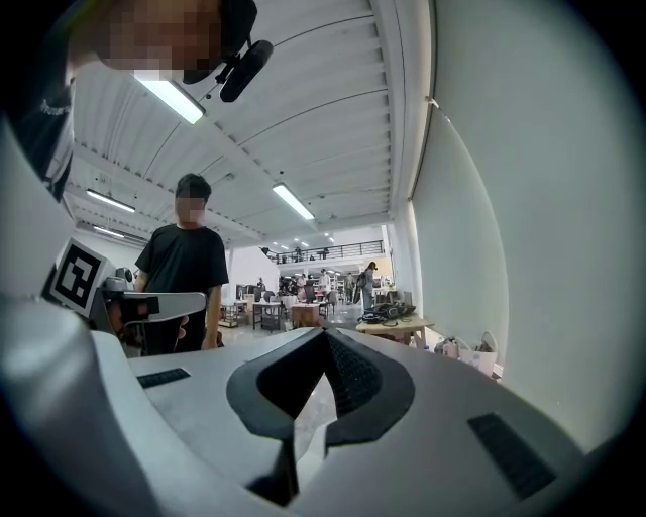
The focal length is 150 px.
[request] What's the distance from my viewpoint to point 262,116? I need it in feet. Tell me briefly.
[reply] 3.9 ft or so.
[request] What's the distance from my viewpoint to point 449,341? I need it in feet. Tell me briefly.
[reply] 3.0 ft or so.
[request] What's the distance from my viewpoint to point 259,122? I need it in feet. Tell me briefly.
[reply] 4.2 ft or so.
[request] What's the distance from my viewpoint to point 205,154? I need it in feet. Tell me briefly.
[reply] 5.0 ft or so.
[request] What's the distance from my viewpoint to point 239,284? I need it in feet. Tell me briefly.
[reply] 14.9 ft or so.
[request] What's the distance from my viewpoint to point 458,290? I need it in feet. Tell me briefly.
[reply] 3.5 ft or so.
